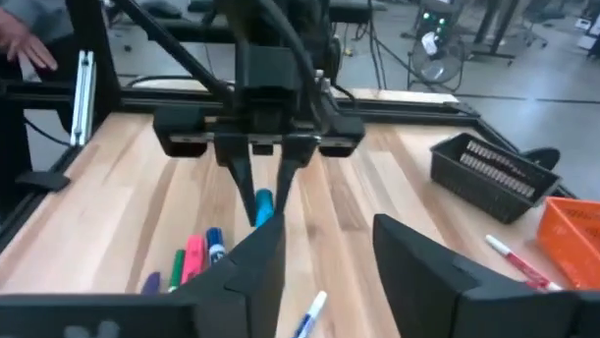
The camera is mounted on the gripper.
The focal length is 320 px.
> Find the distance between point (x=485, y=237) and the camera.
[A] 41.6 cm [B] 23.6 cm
A
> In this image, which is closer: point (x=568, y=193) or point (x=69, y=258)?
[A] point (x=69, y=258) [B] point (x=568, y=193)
A
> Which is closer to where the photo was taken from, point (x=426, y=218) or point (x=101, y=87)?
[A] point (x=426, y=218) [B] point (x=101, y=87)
A
